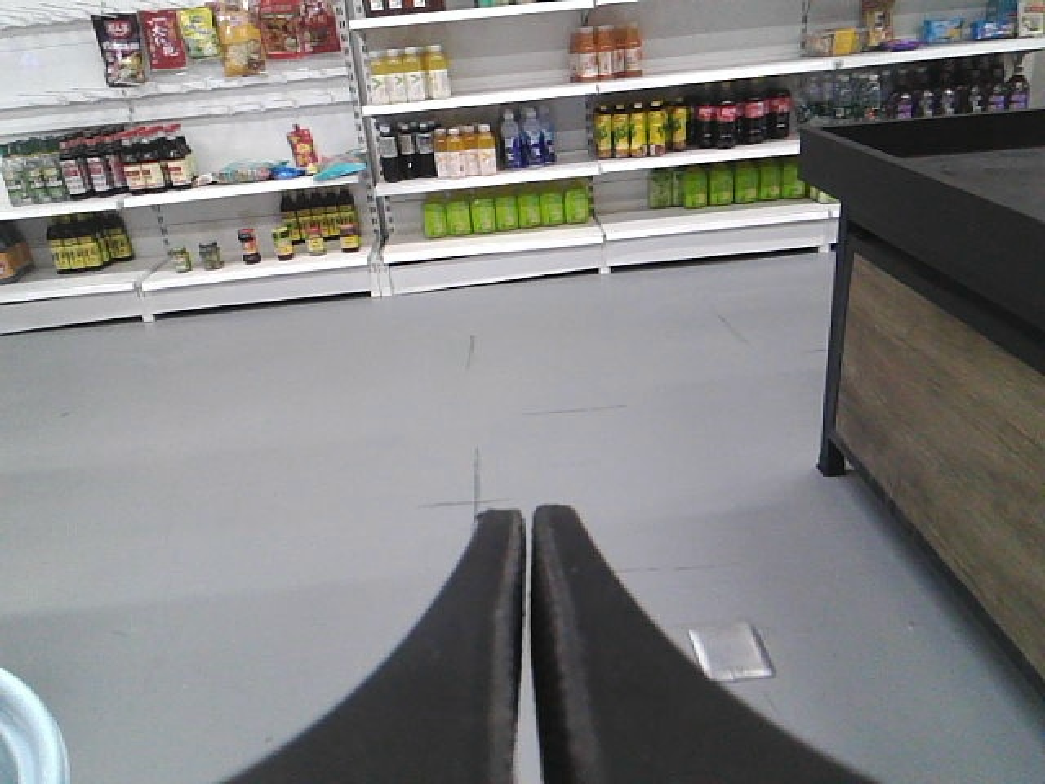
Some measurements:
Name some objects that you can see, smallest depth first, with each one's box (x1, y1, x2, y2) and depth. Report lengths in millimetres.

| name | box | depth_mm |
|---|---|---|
| black and wooden counter | [802, 111, 1045, 676] | 1325 |
| white store shelf | [361, 83, 596, 118] | 3117 |
| orange bottle | [624, 23, 643, 77] | 3214 |
| white store shelf | [599, 137, 800, 173] | 3227 |
| red snack bag | [139, 10, 186, 70] | 3234 |
| small jar | [199, 242, 224, 270] | 3262 |
| white store shelf | [374, 154, 599, 198] | 3266 |
| small jar | [168, 247, 193, 273] | 3310 |
| white store shelf | [382, 222, 604, 265] | 3344 |
| green bottle | [495, 189, 519, 232] | 3370 |
| green bottle | [470, 191, 496, 234] | 3372 |
| green bottle | [446, 193, 472, 237] | 3372 |
| green bottle | [423, 196, 449, 238] | 3372 |
| green bottle | [563, 181, 591, 224] | 3399 |
| green bottle | [759, 158, 782, 201] | 3402 |
| green bottle | [735, 160, 759, 204] | 3406 |
| green bottle | [516, 188, 542, 229] | 3407 |
| green bottle | [681, 167, 709, 209] | 3410 |
| green bottle | [709, 163, 735, 206] | 3421 |

